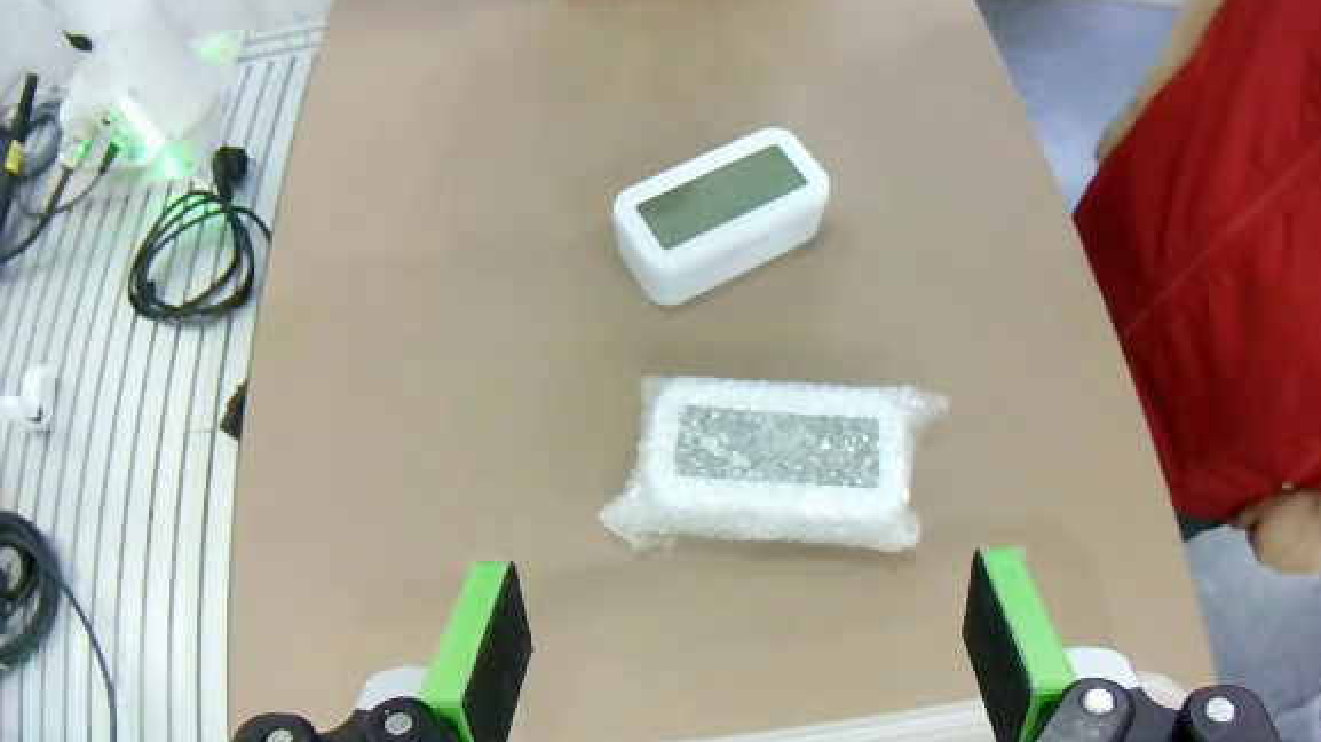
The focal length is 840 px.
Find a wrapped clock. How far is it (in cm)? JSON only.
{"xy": [774, 461], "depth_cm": 43.6}
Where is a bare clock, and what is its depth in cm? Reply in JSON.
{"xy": [717, 211], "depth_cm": 52.3}
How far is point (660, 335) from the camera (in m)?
0.530
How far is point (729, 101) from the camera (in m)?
0.631
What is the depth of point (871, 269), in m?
0.561
